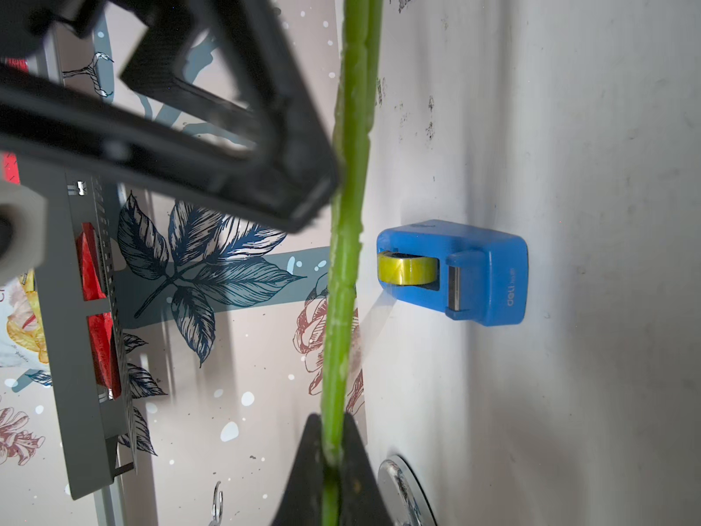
What's the depth to pixel <502, 308>?
Answer: 184 millimeters
Compare the depth of pixel <264, 272> and pixel <469, 69>. Which is farther?
Answer: pixel <264, 272>
Please report the distance between the lens and pixel <519, 41>.
Answer: 172 millimeters
Please report how much more distance separates the camera from pixel <195, 285> than from pixel <40, 338>.
Answer: 155 millimeters
Looking at this photo, what's the depth of pixel <617, 473>?
Answer: 151 millimeters
Estimate, in the real 3D scene, the distance from pixel <519, 41> to pixel <40, 338>.
Answer: 529 millimeters
Distance between pixel <264, 272> and pixel <617, 473> please
Answer: 461 millimeters
